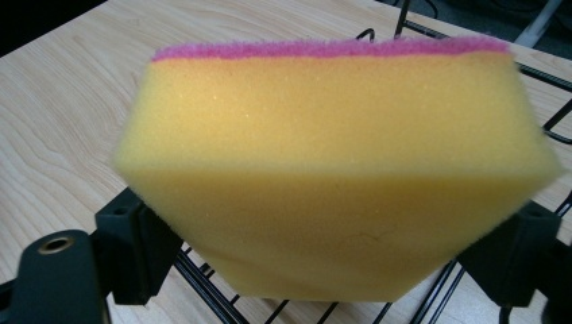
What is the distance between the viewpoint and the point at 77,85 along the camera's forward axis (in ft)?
0.94

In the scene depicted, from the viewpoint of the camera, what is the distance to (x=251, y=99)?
4.3cm

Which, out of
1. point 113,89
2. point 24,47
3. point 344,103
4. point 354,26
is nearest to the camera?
point 344,103

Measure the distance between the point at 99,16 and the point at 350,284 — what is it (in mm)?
424

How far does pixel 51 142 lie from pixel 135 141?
0.892ft

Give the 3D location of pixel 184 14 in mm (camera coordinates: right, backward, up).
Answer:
(-119, -343, 174)

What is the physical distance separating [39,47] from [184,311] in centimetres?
34.6

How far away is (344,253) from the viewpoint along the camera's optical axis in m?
0.06

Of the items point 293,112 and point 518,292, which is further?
point 518,292

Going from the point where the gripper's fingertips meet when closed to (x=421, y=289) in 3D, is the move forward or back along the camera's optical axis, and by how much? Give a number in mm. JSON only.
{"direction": "forward", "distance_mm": 48}

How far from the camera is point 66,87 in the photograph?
287 mm

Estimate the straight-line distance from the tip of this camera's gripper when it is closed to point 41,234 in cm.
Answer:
20.5

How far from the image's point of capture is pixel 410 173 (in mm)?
38

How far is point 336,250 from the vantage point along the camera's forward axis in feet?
0.21

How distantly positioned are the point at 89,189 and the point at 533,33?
5.207 ft

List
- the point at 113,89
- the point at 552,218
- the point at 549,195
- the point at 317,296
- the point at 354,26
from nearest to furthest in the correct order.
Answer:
the point at 552,218
the point at 317,296
the point at 549,195
the point at 113,89
the point at 354,26

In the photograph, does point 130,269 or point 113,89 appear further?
point 113,89

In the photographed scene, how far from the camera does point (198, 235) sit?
6.3cm

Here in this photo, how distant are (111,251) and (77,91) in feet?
0.93

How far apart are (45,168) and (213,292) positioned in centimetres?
19.7

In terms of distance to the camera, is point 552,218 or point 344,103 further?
point 552,218

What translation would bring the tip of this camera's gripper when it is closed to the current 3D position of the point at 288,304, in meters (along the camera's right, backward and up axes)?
(-0.007, -0.052, -0.074)

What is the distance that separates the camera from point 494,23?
1.34m

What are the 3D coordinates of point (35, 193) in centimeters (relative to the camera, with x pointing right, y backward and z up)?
(-19.0, -22.1, -2.4)

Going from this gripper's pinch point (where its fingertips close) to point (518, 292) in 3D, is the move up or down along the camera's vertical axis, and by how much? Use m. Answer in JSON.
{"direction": "down", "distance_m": 0.023}

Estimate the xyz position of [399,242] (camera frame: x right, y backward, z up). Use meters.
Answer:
(0.022, -0.057, -0.016)

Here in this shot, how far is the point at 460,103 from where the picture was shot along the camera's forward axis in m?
0.04
